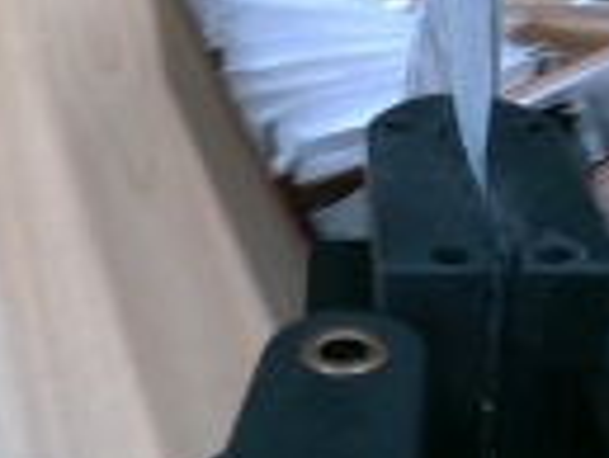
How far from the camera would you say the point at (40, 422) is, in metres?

0.246 metres

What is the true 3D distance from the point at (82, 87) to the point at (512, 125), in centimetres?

21.4 centimetres

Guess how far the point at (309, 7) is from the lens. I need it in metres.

0.247 metres

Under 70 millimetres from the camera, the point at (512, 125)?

no

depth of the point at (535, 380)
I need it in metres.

0.079 metres

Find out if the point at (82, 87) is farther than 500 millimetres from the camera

no

